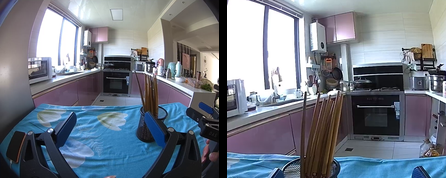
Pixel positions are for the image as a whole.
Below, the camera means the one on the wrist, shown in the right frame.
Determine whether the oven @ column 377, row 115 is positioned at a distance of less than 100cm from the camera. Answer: No.
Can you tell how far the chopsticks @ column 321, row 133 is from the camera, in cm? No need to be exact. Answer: 26cm.
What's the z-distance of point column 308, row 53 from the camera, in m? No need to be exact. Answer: 2.68m.
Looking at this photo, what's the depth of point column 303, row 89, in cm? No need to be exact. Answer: 258cm.
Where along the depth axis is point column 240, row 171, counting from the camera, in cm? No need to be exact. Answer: 36cm.
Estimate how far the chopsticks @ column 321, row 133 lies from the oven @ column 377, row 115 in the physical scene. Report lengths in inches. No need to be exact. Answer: 89in.
